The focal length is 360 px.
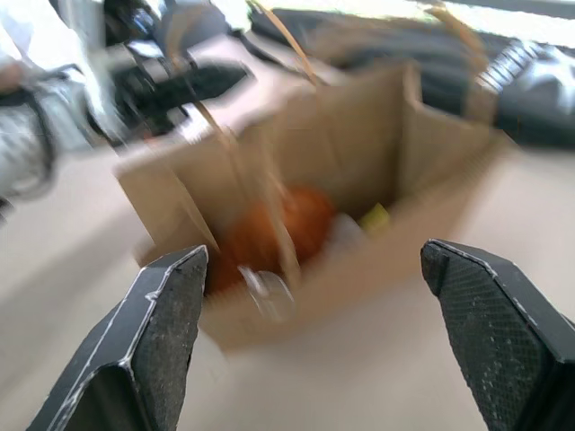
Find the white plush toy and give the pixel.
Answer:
(347,229)

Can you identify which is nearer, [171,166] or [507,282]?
[507,282]

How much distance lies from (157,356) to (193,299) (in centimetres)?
2.4

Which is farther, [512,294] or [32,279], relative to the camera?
[32,279]

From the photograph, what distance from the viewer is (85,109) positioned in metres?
0.284

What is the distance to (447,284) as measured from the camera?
91 millimetres

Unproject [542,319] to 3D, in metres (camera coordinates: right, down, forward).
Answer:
(0.046, 0.018, 0.062)

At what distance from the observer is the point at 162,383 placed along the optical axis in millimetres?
67

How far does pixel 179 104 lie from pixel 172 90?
0.47 inches

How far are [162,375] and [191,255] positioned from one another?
0.031 meters

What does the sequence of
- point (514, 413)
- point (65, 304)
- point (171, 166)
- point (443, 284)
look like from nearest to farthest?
point (514, 413)
point (443, 284)
point (171, 166)
point (65, 304)

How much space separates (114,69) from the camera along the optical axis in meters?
0.254

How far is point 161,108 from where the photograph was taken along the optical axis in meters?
0.273

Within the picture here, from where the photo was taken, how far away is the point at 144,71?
26.1 centimetres

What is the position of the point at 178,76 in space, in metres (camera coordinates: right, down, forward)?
(-0.079, -0.105, 0.266)

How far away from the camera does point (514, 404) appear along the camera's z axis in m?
0.065

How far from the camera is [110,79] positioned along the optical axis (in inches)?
10.04
